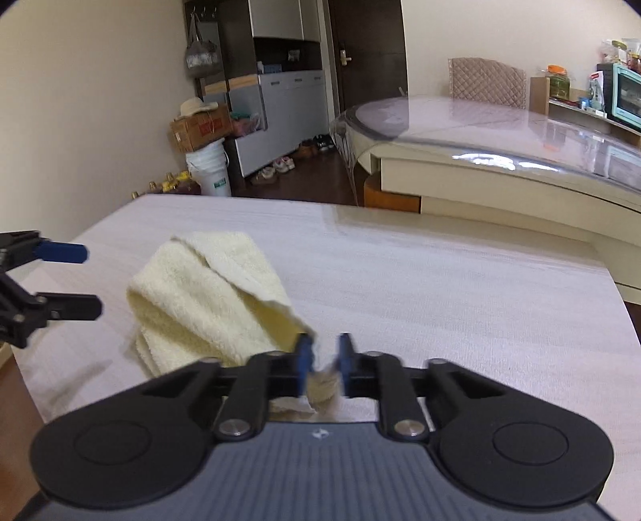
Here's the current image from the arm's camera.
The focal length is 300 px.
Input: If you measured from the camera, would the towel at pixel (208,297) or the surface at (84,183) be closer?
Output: The towel at pixel (208,297).
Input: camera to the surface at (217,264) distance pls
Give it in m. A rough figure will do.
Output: ~0.20 m.
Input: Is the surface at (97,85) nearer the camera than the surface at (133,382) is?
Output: No.
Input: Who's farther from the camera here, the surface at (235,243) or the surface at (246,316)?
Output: The surface at (235,243).
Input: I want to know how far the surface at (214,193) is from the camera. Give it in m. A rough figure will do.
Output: ~2.03 m.
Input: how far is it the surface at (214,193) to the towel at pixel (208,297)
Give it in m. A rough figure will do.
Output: ~2.06 m.
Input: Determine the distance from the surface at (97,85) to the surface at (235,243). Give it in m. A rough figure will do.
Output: ~1.97 m.
